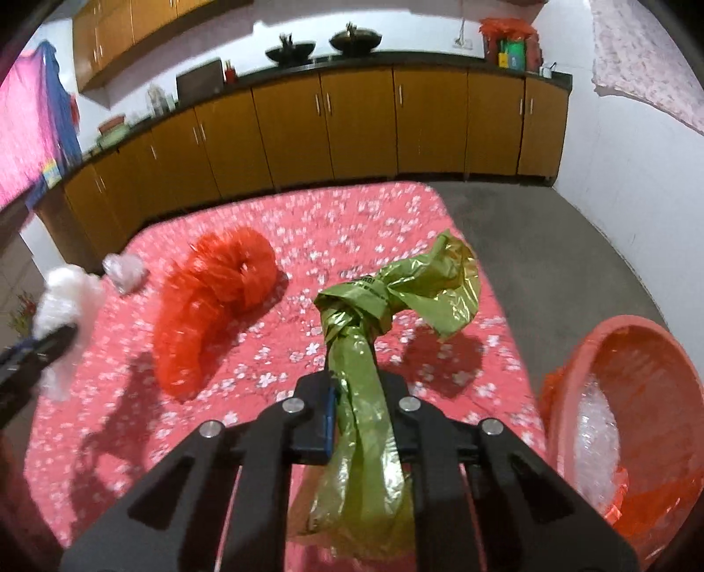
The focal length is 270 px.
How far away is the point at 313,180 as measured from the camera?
5.030 feet

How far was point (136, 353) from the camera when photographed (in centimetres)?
20.2

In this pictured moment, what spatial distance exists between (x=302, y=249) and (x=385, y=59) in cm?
135.9

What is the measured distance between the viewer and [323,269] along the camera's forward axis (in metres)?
0.256

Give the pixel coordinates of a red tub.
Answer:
[638, 348]

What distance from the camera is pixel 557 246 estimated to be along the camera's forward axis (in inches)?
39.38

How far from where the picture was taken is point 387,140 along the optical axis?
4.422ft

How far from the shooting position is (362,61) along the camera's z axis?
3.359 feet

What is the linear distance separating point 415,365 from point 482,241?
1074mm

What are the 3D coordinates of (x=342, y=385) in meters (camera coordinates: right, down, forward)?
(-0.003, 0.036, 0.094)

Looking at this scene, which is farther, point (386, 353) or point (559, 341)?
point (559, 341)

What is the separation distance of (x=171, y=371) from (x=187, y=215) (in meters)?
1.961

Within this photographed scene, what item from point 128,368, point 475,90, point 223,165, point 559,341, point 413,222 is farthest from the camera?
point 223,165

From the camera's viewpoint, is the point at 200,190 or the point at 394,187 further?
the point at 200,190

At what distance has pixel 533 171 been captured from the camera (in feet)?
4.509

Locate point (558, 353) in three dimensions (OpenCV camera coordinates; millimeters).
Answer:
(660, 209, 651)

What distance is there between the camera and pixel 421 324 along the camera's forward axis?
0.651 feet

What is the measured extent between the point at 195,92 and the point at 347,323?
90.56 inches

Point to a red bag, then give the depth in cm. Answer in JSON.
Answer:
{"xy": [211, 299], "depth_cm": 18.7}

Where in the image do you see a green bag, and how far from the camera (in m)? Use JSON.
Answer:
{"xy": [356, 365], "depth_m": 0.098}
